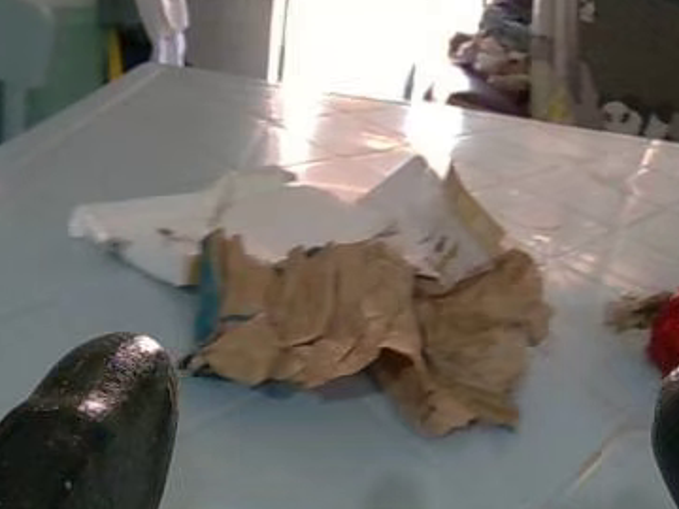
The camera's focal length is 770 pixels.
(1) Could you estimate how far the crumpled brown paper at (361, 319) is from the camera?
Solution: 323 mm
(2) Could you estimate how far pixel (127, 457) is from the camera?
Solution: 79 mm
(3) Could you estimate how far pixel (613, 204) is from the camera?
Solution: 655 mm
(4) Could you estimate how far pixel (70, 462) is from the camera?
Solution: 69 mm
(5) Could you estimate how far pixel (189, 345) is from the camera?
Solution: 319 mm
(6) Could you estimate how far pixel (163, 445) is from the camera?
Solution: 95 mm
